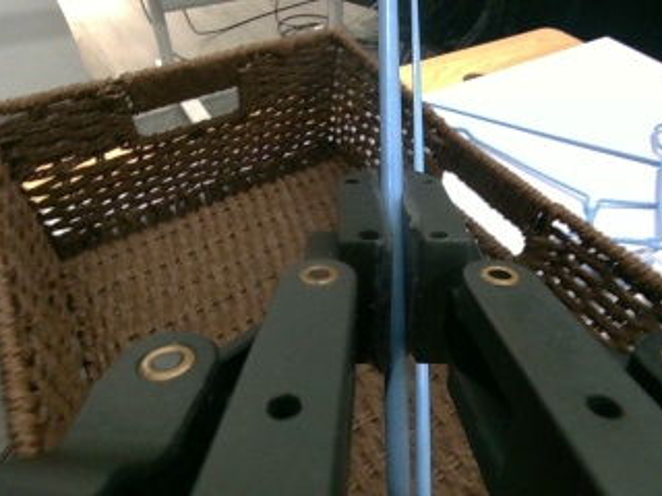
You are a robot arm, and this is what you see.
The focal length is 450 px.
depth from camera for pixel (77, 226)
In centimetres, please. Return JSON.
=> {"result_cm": 34.8}
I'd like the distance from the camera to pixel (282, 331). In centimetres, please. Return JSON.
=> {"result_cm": 6.6}
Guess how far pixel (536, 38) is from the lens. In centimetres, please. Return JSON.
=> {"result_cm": 71.2}
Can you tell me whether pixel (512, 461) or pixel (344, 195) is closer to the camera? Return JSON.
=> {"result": "pixel (512, 461)"}
